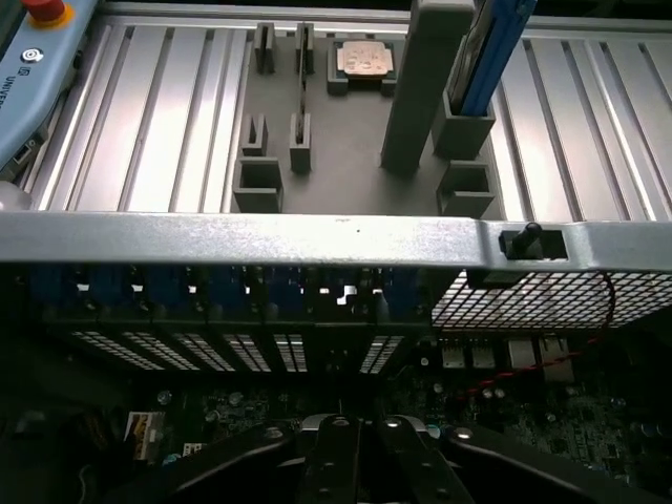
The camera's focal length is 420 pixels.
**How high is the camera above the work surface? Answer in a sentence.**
It's 10.6 inches up.

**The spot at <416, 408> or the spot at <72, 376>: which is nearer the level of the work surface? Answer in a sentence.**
It's the spot at <416, 408>.

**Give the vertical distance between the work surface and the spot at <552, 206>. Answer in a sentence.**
It's 0.0 inches up.

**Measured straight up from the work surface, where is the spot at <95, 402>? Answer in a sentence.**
Its height is 2.2 inches.

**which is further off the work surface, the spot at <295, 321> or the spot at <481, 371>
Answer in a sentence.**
It's the spot at <295, 321>.

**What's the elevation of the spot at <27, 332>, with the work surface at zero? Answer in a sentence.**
Its height is 4.7 inches.

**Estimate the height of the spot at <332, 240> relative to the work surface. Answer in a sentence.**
It's 6.5 inches up.

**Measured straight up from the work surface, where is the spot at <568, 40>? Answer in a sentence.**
It's 0.0 inches up.

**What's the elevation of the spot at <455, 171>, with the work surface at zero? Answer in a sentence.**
Its height is 1.4 inches.

